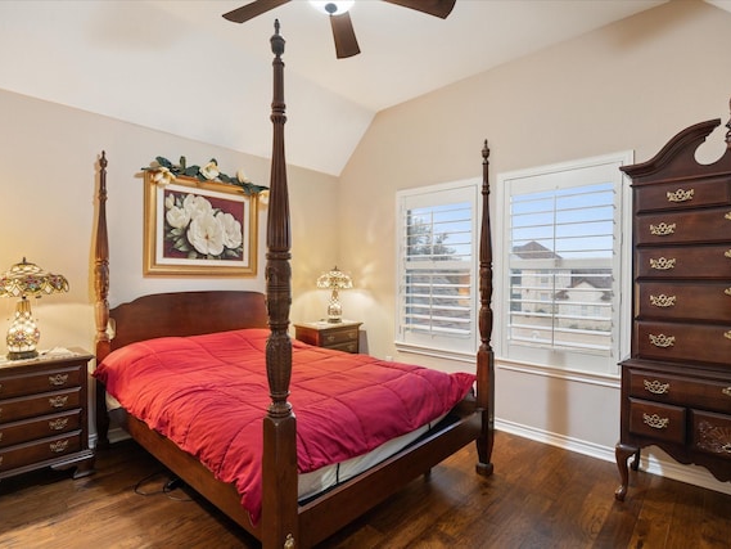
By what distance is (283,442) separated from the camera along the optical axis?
1.50 m

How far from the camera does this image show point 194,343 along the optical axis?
3196 mm

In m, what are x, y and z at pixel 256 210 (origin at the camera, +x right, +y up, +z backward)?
(-1.08, 0.64, -4.10)

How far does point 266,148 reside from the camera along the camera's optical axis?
4158mm

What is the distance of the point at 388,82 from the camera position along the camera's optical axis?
149 inches

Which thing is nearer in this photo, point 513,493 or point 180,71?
point 513,493

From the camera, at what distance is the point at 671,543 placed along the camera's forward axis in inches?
78.0

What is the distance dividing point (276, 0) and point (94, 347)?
2.71 meters

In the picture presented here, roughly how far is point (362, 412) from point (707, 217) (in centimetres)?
206

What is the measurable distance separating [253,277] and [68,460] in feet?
6.66

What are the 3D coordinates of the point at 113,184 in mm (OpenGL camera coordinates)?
(-1959, 701, -3241)

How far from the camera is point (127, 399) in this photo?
2.55 metres

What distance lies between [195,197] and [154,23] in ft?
4.34

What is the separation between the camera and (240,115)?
12.3ft

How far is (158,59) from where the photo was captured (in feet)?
10.0

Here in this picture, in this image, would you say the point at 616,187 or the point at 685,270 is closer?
the point at 685,270

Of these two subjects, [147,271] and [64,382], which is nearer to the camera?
[64,382]

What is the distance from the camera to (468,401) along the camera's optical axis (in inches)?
105

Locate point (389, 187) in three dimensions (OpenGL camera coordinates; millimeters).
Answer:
(265, 931, -4354)

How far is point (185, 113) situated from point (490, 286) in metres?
2.86

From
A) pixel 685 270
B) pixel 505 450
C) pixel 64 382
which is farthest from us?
pixel 505 450

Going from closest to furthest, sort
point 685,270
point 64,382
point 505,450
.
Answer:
point 685,270, point 64,382, point 505,450

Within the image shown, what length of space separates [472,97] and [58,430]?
398cm
